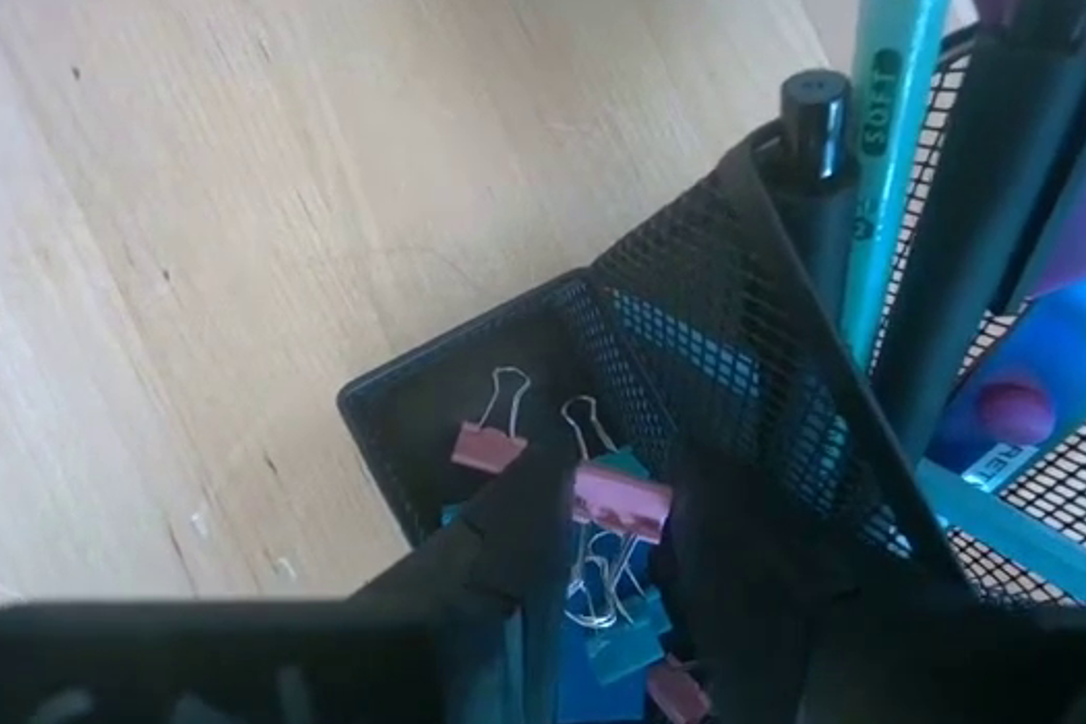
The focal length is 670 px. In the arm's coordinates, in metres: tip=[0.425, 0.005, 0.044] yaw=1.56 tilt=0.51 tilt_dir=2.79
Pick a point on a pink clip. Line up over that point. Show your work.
Pink clip: at (679, 698)
Where the gripper would land: (580, 464)
Offset right in the picture ≈ 0.021 m
Offset up in the picture ≈ -0.050 m
Picture right, in the arm's axes = (cos(yaw), sin(yaw)) = (cos(1.56), sin(1.56)) = (0.011, 1.000)
Picture up, in the arm's axes = (-sin(yaw), cos(yaw)) = (-1.000, 0.011)
Move = offset right * picture right + offset up * picture up = 0.021 * (0.011, 1.000) + (-0.050) * (-1.000, 0.011) = (0.050, 0.020) m
Target = tip + move = (0.425, 0.005) + (0.050, 0.020) = (0.475, 0.025) m
Distance to move = sqrt(0.050^2 + 0.020^2) = 0.054 m
Lined up to begin with (within 0.02 m)? 0.054 >= 0.02, so no
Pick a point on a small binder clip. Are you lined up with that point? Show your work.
Small binder clip: at (487, 449)
Where the gripper would land: (580, 464)
Offset right in the picture ≈ -0.021 m
Offset up in the picture ≈ 0.004 m
Picture right, in the arm's axes = (cos(yaw), sin(yaw)) = (cos(1.56), sin(1.56)) = (0.011, 1.000)
Picture up, in the arm's axes = (-sin(yaw), cos(yaw)) = (-1.000, 0.011)
Move = offset right * picture right + offset up * picture up = -0.021 * (0.011, 1.000) + 0.004 * (-1.000, 0.011) = (-0.004, -0.021) m
Target = tip + move = (0.425, 0.005) + (-0.004, -0.021) = (0.421, -0.016) m
Distance to move = sqrt((-0.004)^2 + (-0.021)^2) = 0.021 m
Lined up (within 0.02 m)? 0.021 >= 0.02, so no
